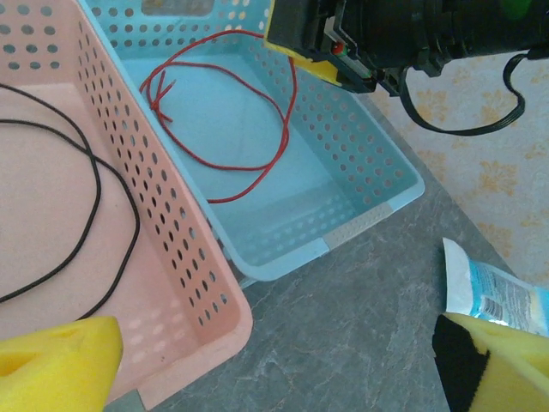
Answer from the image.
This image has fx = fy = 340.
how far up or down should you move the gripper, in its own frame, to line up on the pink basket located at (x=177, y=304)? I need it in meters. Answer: down by 0.100 m
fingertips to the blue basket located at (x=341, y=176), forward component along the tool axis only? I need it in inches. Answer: 11.1 in
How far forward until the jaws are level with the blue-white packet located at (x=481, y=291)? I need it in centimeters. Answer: 21.8 cm
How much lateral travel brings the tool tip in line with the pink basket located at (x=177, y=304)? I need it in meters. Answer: left by 0.071 m
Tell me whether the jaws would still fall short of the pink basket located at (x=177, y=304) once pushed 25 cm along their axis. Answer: no
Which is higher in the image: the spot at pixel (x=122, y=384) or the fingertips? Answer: the fingertips
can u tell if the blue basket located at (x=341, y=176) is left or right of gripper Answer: right
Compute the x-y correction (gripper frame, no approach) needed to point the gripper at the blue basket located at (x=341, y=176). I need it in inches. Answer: right by 2.9 in and down by 2.4 in
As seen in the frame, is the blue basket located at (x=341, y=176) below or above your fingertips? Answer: above
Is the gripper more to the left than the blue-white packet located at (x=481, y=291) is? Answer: yes
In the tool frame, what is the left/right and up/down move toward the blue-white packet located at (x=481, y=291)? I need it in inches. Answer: right by 8.7 in and down by 6.5 in
